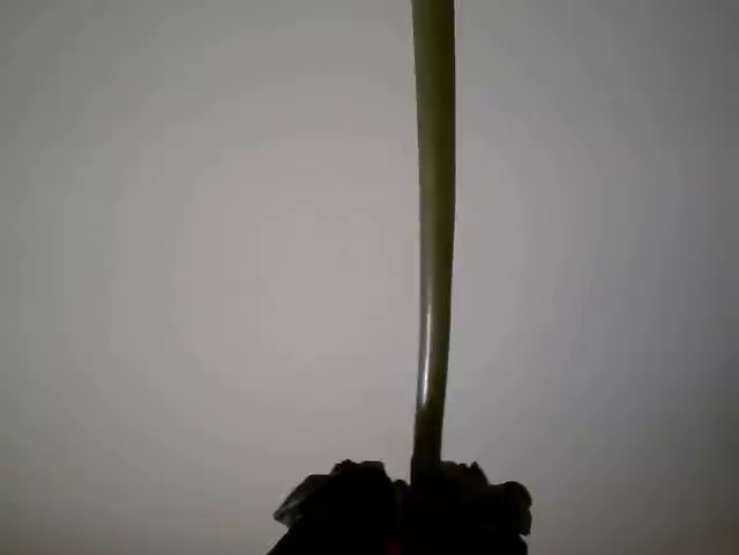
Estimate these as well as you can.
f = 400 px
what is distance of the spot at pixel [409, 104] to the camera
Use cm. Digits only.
29.4
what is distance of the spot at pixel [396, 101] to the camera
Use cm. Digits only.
29.3
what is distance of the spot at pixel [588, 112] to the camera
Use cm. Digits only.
29.8
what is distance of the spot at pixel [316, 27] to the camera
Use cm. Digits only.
27.9
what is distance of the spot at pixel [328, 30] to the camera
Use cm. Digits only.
27.9
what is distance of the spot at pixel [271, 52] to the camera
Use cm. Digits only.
28.5
